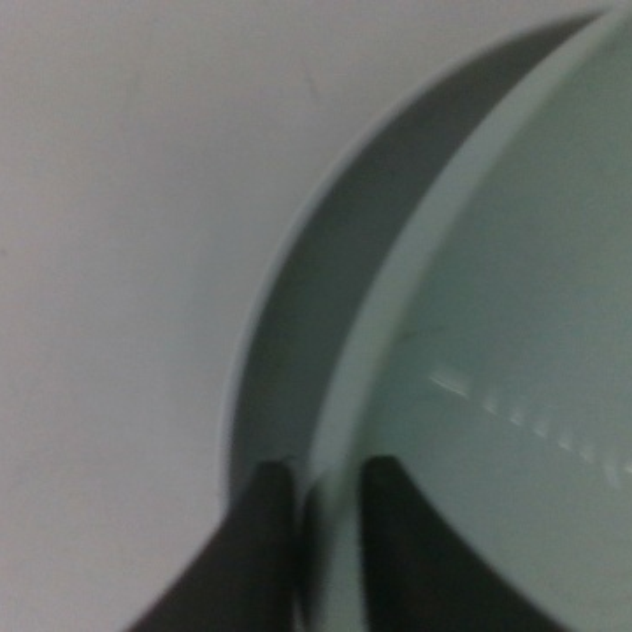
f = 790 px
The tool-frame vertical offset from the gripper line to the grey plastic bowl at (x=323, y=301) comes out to 0.013 m up.
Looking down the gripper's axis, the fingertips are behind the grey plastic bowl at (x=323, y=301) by 0.063 m.
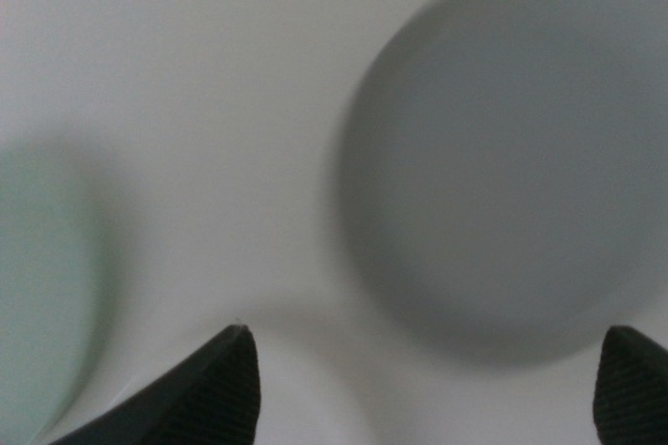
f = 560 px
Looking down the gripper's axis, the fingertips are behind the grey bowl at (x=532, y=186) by 0.159 m.
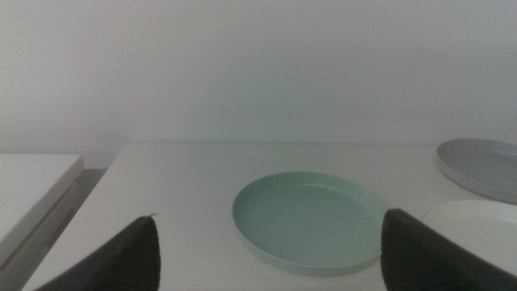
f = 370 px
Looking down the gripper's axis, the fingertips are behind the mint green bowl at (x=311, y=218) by 0.282 m.
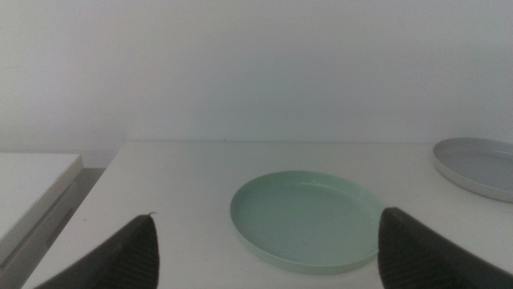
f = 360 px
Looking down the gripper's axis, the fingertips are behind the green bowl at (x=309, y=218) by 0.279 m.
